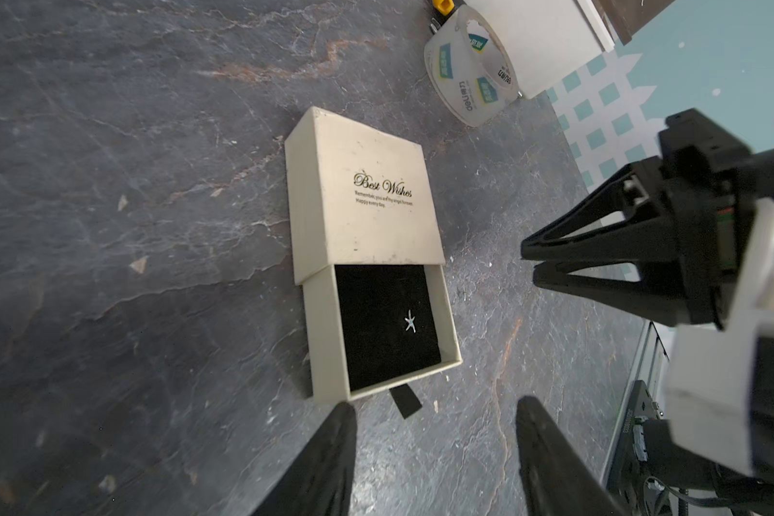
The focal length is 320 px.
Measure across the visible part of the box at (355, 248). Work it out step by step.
Real size: about 8.2 cm
Endpoints: (293, 259), (438, 235)
Size in pixels = sqrt((438 - 293)^2 + (259 - 235)^2) = 147 px
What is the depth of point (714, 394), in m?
0.10
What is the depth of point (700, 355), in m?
0.11
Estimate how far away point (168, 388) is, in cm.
12.0
